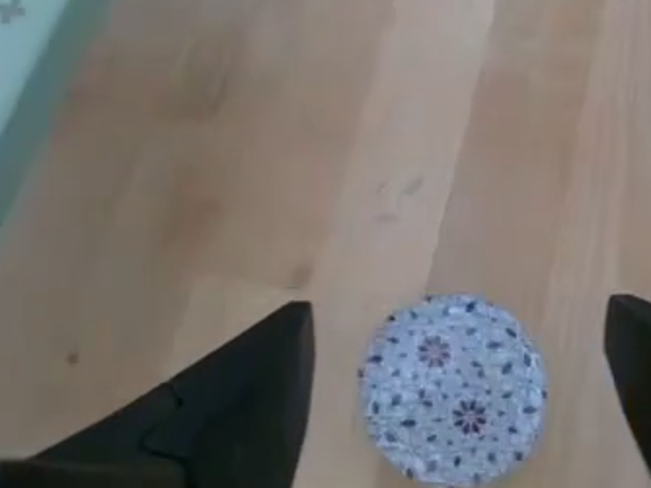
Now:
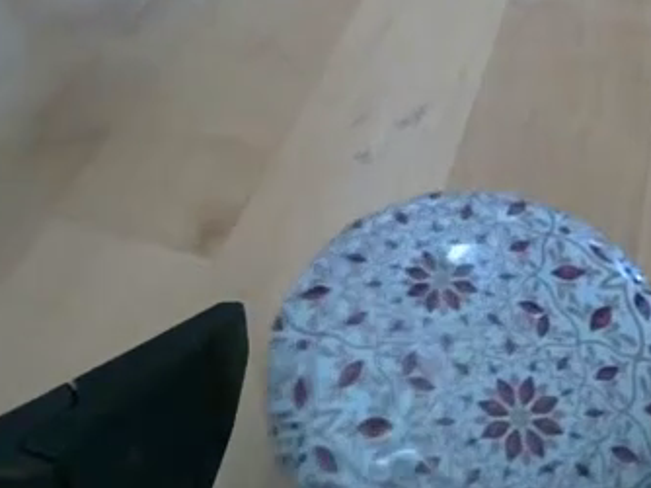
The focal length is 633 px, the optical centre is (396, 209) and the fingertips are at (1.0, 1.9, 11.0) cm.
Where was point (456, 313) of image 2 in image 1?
[441, 369]
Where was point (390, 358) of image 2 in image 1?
[413, 392]
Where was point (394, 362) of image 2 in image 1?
[415, 394]
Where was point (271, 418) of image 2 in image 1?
[365, 419]
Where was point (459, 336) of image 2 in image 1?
[443, 381]
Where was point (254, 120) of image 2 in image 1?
[312, 190]
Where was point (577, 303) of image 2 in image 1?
[496, 361]
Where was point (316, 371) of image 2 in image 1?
[381, 399]
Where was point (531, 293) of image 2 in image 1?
[475, 357]
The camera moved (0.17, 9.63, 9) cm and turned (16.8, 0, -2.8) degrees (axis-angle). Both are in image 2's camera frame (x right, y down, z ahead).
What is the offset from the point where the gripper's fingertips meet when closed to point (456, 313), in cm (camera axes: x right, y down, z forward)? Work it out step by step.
Match in image 1: (441, 369)
Lens distortion: small
Without the rotation = (441, 369) rotated by (-16.8, 0, 2.8) degrees = (433, 591)
Parallax in y = 591 − 313 = 278 px
Pixels from centre = 591 − 209 = 382 px
Depth = (focal length × move down − pixels from centre × move ahead) ÷ parallax = (633 × 9.63 − 382 × 9) ÷ 278 = (6095.79 − 3438) ÷ 278 = 2657.79 ÷ 278 = 9.6 cm
Right of the camera = (x − centre x) × depth ÷ focal length = (456 − 396) × 9.6 ÷ 633 = 0.9 cm
Down from the camera = (y − centre y) × depth ÷ focal length = (313 − 209) × 9.6 ÷ 633 = 1.6 cm
Offset = (right, down, depth) − fingertips = (0.9, 1.6, 9.6) − (1.0, 1.9, 11.0) = (-0.1, -0.3, -1.4) cm
Is that point where the fingertips would close? yes
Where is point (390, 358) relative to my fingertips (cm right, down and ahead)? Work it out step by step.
Match in image 1: (413, 392)
Lens distortion: small
Without the rotation = (413, 392) rotated by (-16.8, 0, 2.8) degrees = (400, 620)
Parallax in y = 620 − 358 = 262 px
Pixels from centre = 620 − 209 = 411 px
Depth = (focal length × move down − pixels from centre × move ahead) ÷ parallax = (633 × 9.63 − 411 × 9) ÷ 262 = (6095.79 − 3699) ÷ 262 = 2396.79 ÷ 262 = 9.1 cm
Right of the camera = (x − centre x) × depth ÷ focal length = (390 − 396) × 9.1 ÷ 633 = -0.1 cm
Down from the camera = (y − centre y) × depth ÷ focal length = (358 − 209) × 9.1 ÷ 633 = 2.1 cm
Offset = (right, down, depth) − fingertips = (-0.1, 2.1, 9.1) − (1.0, 1.9, 11.0) = (-1.1, 0.2, -1.9) cm
Is that point where the fingertips would close? yes
